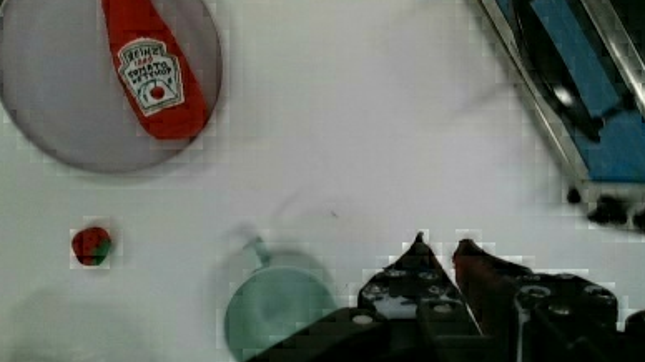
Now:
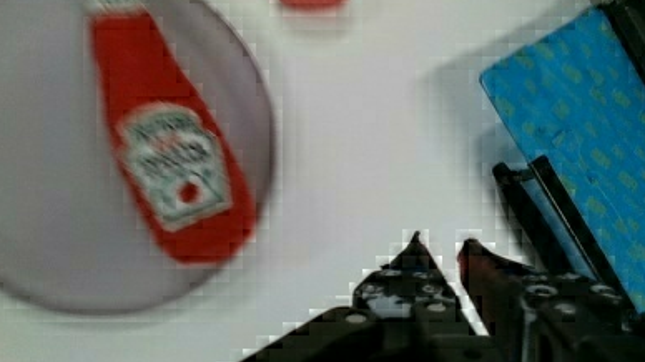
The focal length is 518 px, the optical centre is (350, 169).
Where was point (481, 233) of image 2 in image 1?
hidden
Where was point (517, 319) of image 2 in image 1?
on the gripper
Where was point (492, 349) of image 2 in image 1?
on the gripper
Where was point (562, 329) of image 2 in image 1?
on the gripper
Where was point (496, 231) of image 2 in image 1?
hidden
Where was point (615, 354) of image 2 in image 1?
on the gripper
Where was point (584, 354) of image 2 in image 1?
on the gripper
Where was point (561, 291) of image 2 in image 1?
on the gripper
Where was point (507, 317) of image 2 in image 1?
on the gripper
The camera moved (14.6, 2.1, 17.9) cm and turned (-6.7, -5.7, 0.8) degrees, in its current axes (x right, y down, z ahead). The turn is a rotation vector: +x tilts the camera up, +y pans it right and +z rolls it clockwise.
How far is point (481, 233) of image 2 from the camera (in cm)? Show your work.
Match in image 1: hidden, so can't triangulate
Estimated depth ≈ 40.8 cm
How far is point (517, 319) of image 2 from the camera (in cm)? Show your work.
Match in image 1: it moves with the camera, so can't triangulate
Estimated depth ≈ 12.0 cm
